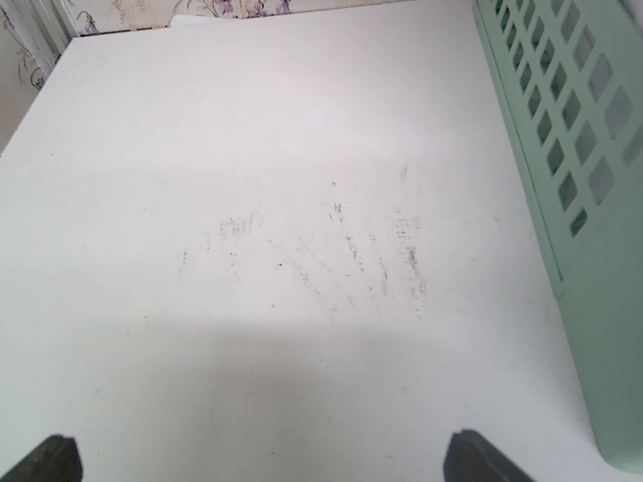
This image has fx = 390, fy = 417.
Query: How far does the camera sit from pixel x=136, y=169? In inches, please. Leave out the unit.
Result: 10
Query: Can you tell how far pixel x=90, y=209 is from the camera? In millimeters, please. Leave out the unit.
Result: 244
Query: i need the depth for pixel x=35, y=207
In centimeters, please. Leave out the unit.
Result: 25
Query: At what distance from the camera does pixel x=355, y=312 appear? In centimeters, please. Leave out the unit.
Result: 20
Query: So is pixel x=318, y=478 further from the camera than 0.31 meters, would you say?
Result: No.
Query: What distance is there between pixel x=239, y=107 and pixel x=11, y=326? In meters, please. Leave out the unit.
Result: 0.20
